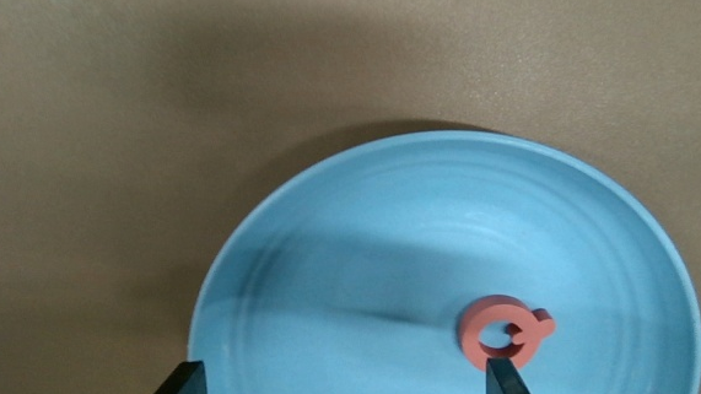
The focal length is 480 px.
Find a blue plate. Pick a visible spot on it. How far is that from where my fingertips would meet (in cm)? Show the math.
Where the fingertips would meet: at (347, 365), depth ≈ 16.4 cm
Blue plate: at (352, 263), depth ≈ 19.1 cm
Forward = object depth - fingertip depth = 19.1 - 16.4 = 2.7 cm
Right of the fingertips ≈ 0.0 cm
Down from the fingertips ≈ -3.1 cm
Total distance = √(forward² + right² + down²) = √(2.7² + 0.0² + (-3.1)²) = 4.1 cm
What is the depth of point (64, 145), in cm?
18.5
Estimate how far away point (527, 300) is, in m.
0.194
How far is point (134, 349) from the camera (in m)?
0.208
